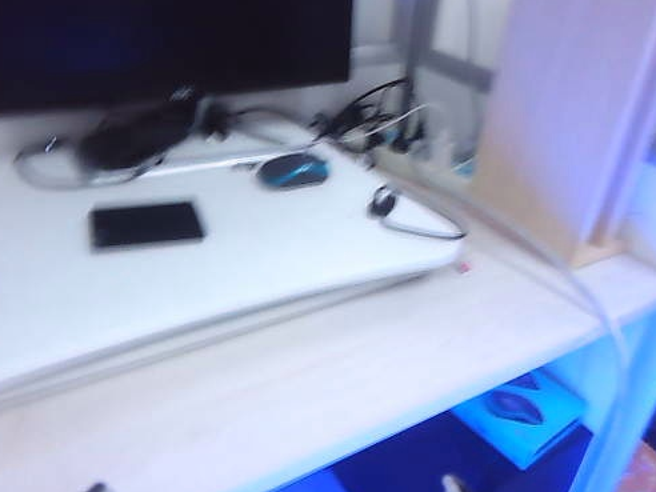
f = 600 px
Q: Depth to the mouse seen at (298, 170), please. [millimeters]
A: 795 mm.
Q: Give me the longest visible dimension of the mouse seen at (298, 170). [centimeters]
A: 9.5 cm.
